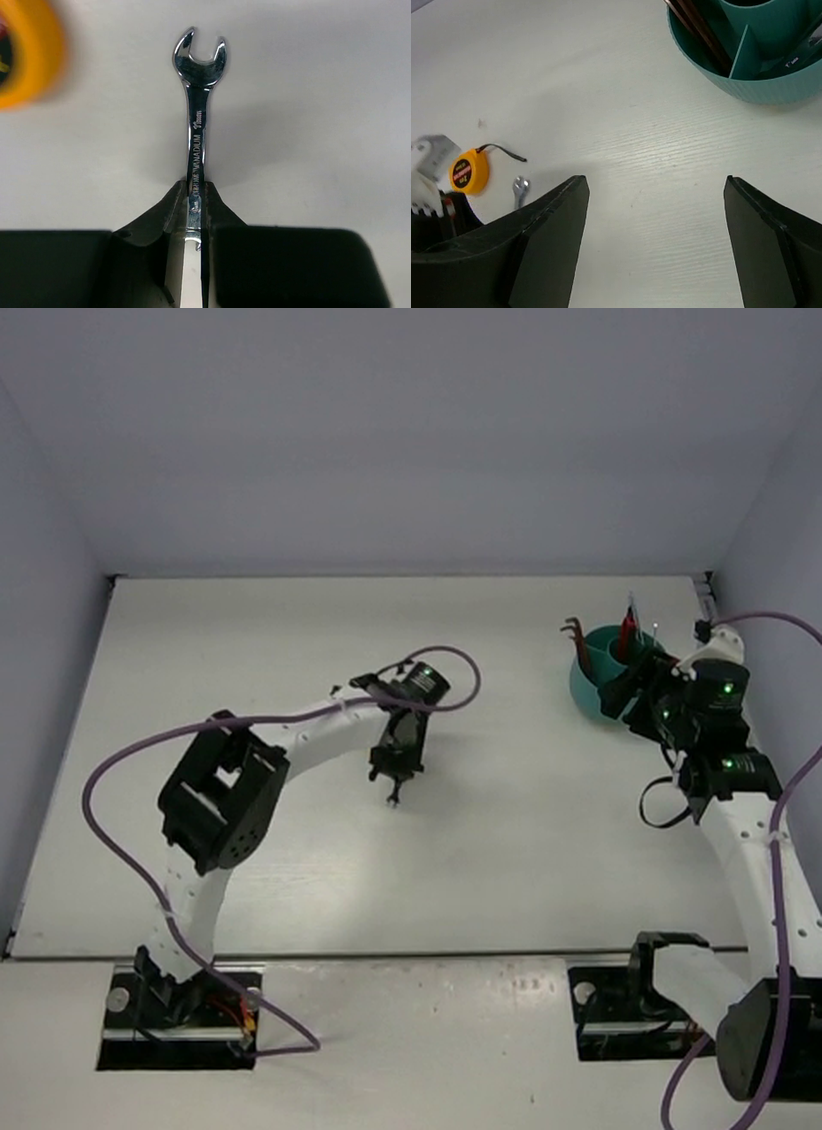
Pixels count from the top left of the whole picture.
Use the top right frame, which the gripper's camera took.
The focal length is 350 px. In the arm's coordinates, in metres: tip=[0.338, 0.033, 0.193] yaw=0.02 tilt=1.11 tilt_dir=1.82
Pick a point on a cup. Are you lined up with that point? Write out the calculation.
Cup: at (772, 83)
Spot straight below the gripper: (746, 195)
Error right in the picture ≈ 0.039 m
Error up in the picture ≈ 0.073 m
Picture right, in the arm's axes = (cos(yaw), sin(yaw)) = (cos(0.02), sin(0.02)) = (1.000, 0.020)
Picture up, in the arm's axes = (-sin(yaw), cos(yaw)) = (-0.020, 1.000)
Move = error right · picture right + error up · picture up = 0.039 · (1.000, 0.020) + 0.073 · (-0.020, 1.000) = (0.038, 0.074) m
Goal = tip + move = (0.338, 0.033) + (0.038, 0.074) = (0.376, 0.107) m
Length of the move = √(0.038² + 0.074²) = 0.083 m
Lined up (within 0.02 m)? 0.083 ≥ 0.02, so no
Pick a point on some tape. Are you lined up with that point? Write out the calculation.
Tape: at (470, 171)
Spot straight below the gripper: (746, 195)
Error right in the picture ≈ -0.353 m
Error up in the picture ≈ 0.037 m
Picture right, in the arm's axes = (cos(yaw), sin(yaw)) = (cos(0.02), sin(0.02)) = (1.000, 0.020)
Picture up, in the arm's axes = (-sin(yaw), cos(yaw)) = (-0.020, 1.000)
Move = error right · picture right + error up · picture up = -0.353 · (1.000, 0.020) + 0.037 · (-0.020, 1.000) = (-0.354, 0.030) m
Goal = tip + move = (0.338, 0.033) + (-0.354, 0.030) = (-0.016, 0.063) m
Length of the move = √((-0.354)² + 0.030²) = 0.355 m
Lined up (within 0.02 m)? 0.355 ≥ 0.02, so no
